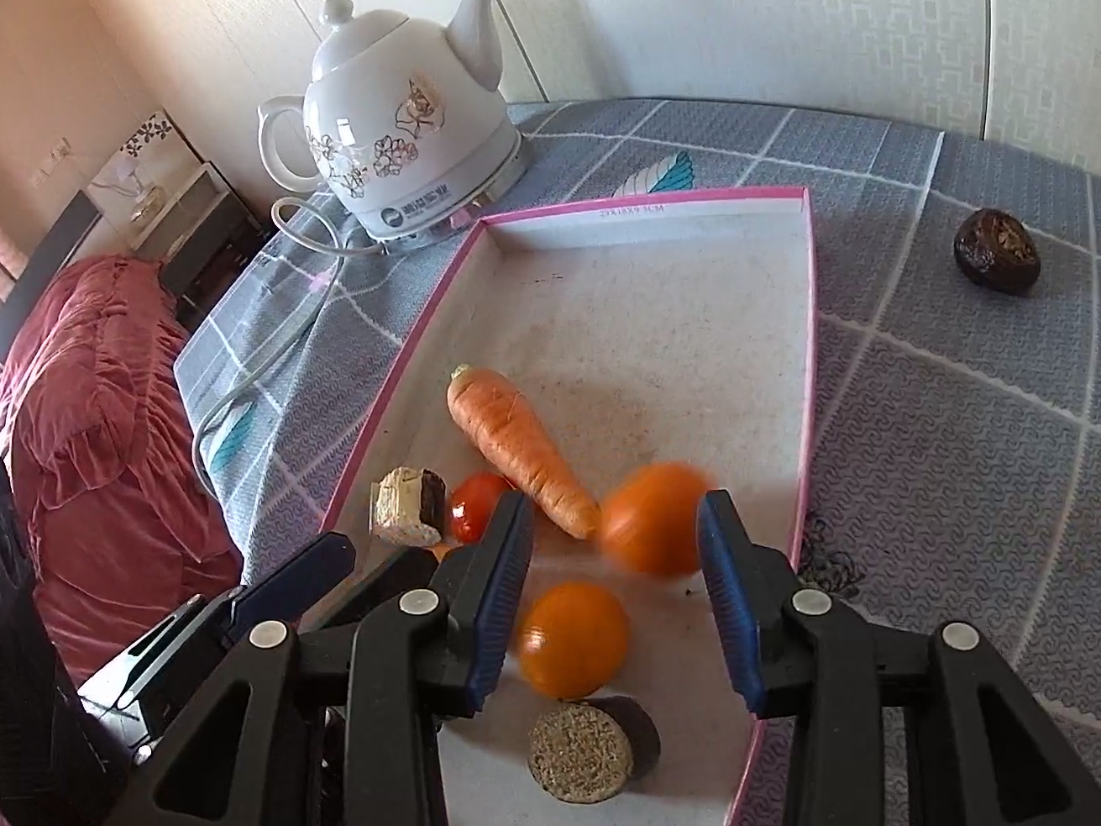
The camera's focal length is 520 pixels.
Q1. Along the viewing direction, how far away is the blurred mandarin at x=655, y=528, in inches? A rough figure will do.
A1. 6

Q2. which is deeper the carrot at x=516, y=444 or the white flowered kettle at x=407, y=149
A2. white flowered kettle

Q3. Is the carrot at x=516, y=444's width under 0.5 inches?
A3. no

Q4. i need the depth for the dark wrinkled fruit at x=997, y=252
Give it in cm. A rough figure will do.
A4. 17

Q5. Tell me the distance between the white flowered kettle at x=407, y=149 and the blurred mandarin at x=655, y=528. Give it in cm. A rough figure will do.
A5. 28

